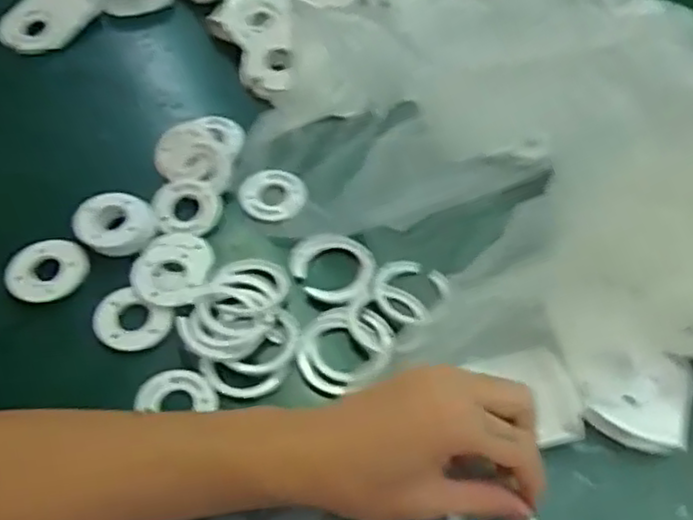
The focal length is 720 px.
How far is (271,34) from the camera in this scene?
0.567 metres

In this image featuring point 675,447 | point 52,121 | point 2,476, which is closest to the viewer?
point 2,476

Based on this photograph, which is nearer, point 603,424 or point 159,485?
point 159,485

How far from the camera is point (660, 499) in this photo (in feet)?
1.297

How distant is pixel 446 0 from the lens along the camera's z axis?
495 millimetres

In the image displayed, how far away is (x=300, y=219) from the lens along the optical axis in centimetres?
49.3

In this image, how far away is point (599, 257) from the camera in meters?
0.414

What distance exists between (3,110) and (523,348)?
43.1cm

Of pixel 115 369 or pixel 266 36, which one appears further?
pixel 266 36

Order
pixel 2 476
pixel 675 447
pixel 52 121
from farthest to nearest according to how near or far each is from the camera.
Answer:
1. pixel 52 121
2. pixel 675 447
3. pixel 2 476

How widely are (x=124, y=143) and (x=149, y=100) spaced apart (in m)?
0.039

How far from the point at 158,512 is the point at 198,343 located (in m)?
0.103

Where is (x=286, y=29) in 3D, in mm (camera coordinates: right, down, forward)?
(-47, -181, 564)

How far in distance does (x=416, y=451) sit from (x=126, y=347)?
0.191m

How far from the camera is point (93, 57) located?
571 mm

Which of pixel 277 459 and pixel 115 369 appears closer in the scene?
pixel 277 459

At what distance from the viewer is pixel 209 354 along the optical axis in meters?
0.419

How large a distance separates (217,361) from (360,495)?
12.6 centimetres

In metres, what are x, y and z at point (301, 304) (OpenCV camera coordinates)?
(-0.029, 0.029, 0.459)

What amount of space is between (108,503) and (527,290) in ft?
0.826

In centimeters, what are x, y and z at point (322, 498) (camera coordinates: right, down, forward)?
(-1.2, 11.5, 34.4)

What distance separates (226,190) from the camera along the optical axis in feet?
1.646

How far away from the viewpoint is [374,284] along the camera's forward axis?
0.461 metres
